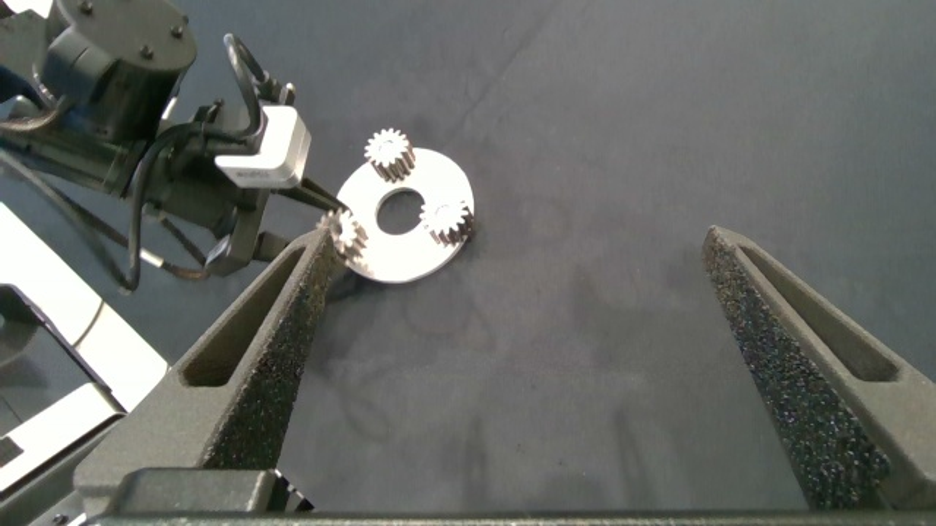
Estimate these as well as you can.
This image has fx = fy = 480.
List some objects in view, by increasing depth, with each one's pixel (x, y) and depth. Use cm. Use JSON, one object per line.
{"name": "small white gear", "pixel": [449, 224], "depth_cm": 39.9}
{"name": "white round plate", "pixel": [411, 256], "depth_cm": 42.4}
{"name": "small white gear", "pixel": [348, 237], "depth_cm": 42.9}
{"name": "small white gear", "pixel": [389, 151], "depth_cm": 43.3}

